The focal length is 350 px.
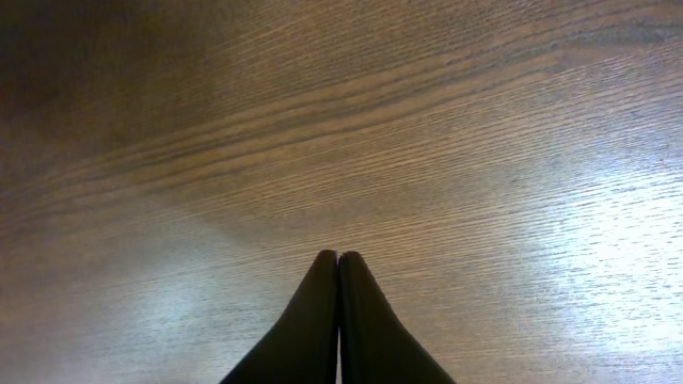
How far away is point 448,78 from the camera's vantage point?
19.3cm

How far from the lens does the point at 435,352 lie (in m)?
0.25

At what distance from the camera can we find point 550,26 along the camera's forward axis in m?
0.18

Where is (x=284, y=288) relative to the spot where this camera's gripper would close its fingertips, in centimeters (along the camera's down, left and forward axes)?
(3.9, 4.1, 16.8)

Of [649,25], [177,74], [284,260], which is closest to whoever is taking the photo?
[649,25]

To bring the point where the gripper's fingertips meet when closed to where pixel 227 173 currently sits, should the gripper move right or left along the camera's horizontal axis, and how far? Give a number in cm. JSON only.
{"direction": "left", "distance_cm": 7.7}

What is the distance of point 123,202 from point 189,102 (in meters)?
0.10

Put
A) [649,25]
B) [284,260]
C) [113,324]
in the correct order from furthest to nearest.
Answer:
[113,324] → [284,260] → [649,25]

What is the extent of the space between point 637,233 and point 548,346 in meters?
0.09

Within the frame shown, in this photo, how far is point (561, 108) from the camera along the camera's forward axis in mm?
186

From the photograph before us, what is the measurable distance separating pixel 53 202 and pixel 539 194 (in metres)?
0.36

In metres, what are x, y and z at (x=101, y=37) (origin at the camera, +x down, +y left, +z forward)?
(-0.102, 0.157, 0.228)

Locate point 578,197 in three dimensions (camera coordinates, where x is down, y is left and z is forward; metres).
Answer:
(0.004, -0.139, 0.199)

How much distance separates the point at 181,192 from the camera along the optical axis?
9.99 inches

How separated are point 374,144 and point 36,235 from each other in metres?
0.30

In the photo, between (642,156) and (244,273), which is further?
(244,273)

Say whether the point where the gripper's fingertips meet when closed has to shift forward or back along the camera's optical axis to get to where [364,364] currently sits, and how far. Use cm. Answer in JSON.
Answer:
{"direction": "back", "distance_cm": 4.4}

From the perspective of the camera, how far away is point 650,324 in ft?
0.70

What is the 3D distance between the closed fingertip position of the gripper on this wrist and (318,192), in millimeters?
141

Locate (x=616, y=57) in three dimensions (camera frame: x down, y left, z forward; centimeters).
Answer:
(-6.8, -14.1, 17.4)

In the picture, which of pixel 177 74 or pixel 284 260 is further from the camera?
pixel 284 260

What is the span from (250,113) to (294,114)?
0.03 meters

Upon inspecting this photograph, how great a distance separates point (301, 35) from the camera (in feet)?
0.66

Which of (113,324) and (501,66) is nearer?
(501,66)

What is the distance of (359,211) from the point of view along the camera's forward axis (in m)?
0.23

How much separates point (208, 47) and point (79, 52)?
0.323 feet

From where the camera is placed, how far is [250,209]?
247 mm
